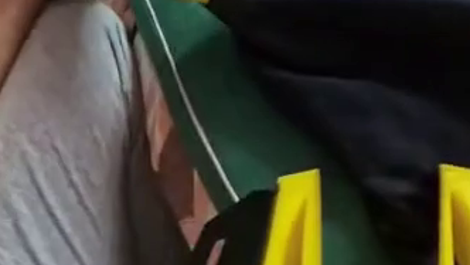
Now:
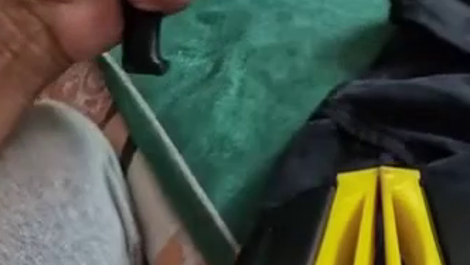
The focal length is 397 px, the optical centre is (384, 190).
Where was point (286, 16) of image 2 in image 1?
out of view
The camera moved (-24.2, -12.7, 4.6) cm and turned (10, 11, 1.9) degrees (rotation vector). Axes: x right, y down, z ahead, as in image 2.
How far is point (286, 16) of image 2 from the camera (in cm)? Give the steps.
Same point in image 1: out of view, so can't triangulate
Estimated depth ≈ 75.6 cm
